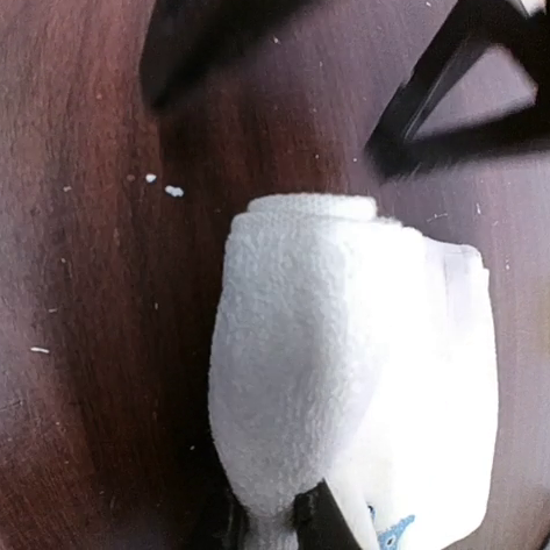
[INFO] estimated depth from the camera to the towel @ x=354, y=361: 3 inches.
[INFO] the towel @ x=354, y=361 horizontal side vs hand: Right.
